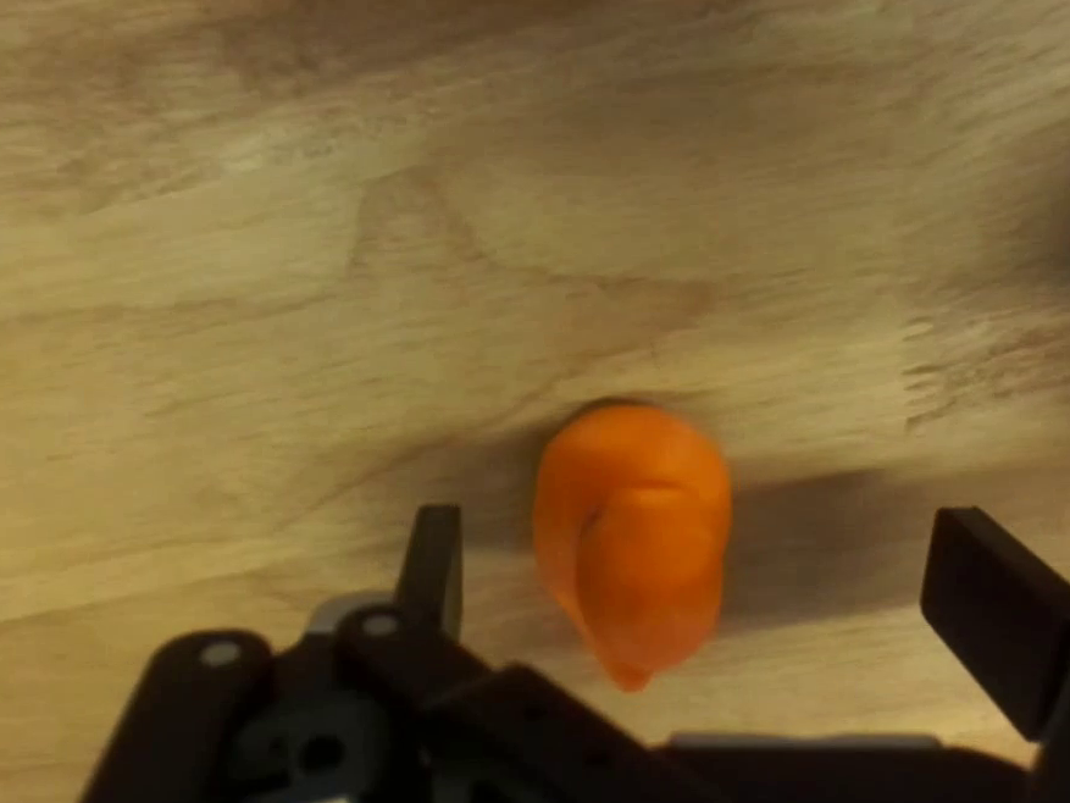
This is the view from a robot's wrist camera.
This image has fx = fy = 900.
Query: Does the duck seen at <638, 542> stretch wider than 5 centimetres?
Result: No
